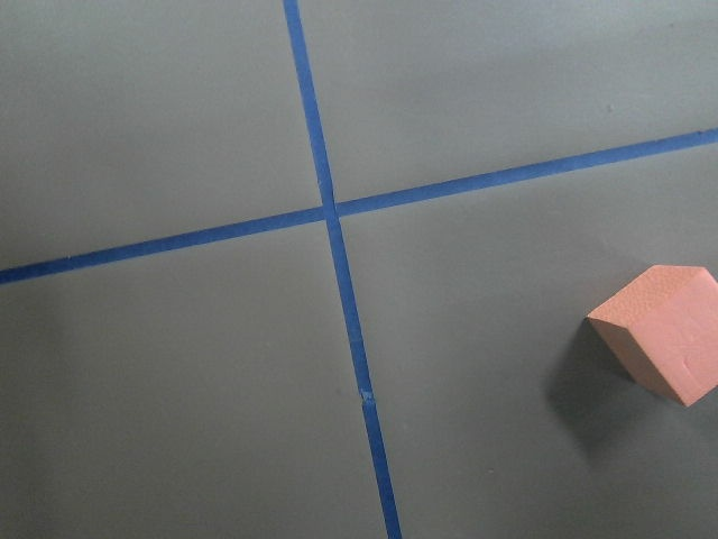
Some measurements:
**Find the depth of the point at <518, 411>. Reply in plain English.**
About 37.3 cm.

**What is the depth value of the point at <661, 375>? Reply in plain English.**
Its depth is about 31.4 cm.

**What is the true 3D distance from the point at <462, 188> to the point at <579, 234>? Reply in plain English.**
Just about 8.9 cm.

